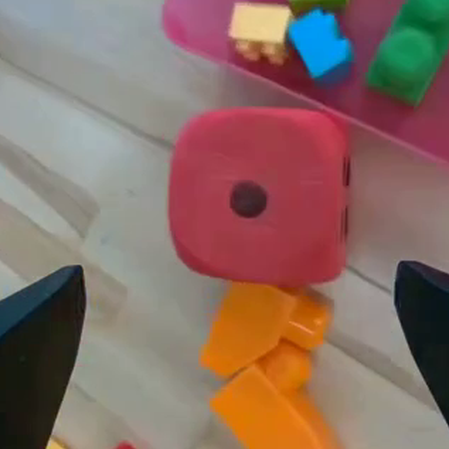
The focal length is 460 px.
Q: Would light from a torch held at the red die near 258,193 have to travel right or left across the picture to reach the green brick near 434,10?
A: Right.
Q: Suppose the robot spins its wrist half a turn around the camera's viewing axis. Would the blue brick near 320,44 then appear right or left of the green brick near 434,10?
A: Right.
Q: Set down on a tray, which would leave more free space on it, the red die near 258,193 or the blue brick near 320,44?
A: The blue brick.
Q: Held at the same distance in front of a wrist camera, which would block less of the view, the red die near 258,193 or the blue brick near 320,44?
A: The blue brick.
